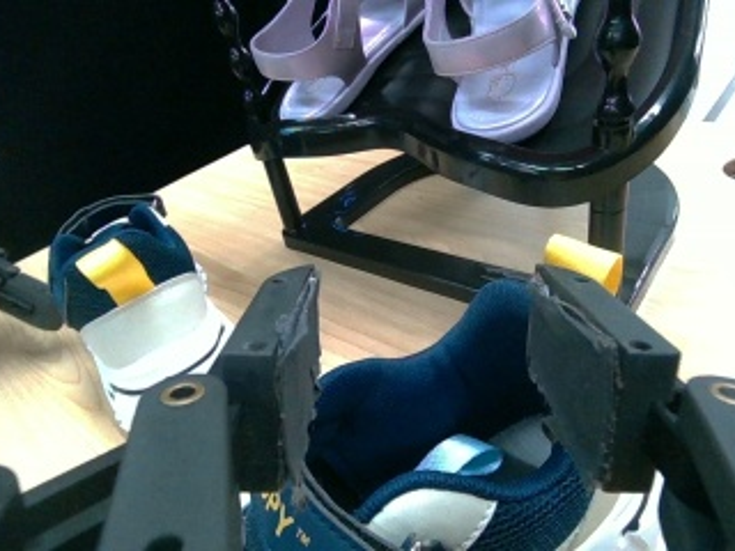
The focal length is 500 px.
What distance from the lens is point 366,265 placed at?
1.181ft

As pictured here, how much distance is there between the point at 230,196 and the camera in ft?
1.74

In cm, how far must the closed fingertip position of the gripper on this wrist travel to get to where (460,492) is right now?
4.7

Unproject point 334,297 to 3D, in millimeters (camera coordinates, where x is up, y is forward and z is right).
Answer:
(-15, 346, -23)

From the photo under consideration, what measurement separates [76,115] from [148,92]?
16.6cm

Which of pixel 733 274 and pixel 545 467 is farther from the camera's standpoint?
pixel 733 274

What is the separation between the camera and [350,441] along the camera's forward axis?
0.548 ft

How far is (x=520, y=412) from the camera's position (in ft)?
0.59

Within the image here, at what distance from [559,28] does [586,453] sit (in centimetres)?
19.6

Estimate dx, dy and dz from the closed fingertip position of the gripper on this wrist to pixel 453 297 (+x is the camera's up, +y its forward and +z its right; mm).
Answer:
(-8, 205, 43)

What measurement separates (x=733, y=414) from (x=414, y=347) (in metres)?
0.23

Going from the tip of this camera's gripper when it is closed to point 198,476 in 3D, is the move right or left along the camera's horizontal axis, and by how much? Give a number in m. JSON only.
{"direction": "left", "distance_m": 0.030}

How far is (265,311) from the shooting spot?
84mm

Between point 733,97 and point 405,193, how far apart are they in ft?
6.70

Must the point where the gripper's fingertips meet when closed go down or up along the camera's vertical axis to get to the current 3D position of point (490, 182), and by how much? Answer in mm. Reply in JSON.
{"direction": "up", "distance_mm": 50}

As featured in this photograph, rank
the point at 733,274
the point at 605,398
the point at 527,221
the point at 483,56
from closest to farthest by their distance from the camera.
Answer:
the point at 605,398
the point at 483,56
the point at 733,274
the point at 527,221

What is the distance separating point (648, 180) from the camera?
0.36 metres

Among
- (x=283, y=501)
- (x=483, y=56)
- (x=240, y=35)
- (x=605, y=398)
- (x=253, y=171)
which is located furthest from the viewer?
(x=253, y=171)

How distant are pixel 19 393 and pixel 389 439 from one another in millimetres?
292

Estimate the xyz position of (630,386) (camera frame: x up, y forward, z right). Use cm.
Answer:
(-1.6, 7.0, 3.8)

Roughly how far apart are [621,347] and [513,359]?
0.09 metres

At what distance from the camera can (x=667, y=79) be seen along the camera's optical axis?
212 millimetres

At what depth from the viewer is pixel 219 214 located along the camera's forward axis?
0.50 m

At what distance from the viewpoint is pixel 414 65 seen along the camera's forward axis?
1.034ft

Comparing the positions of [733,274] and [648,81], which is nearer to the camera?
[648,81]

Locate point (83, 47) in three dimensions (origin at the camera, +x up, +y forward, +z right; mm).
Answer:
(478, 1052, -592)

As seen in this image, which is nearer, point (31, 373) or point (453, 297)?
point (453, 297)
